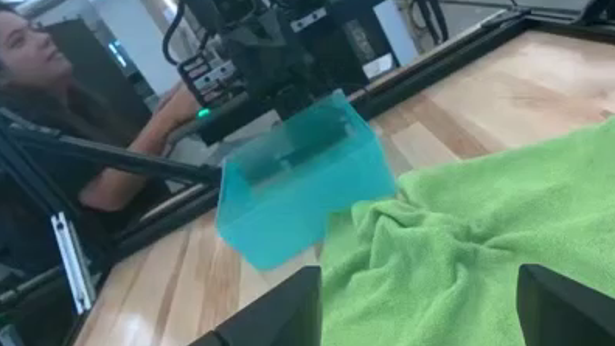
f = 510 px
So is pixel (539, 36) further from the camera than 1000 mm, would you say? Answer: No.
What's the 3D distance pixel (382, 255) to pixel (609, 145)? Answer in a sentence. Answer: From pixel (382, 255) to pixel (609, 145) it is 200 mm.
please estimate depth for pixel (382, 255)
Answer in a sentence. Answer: Pixel (382, 255) lies at roughly 413 mm from the camera.
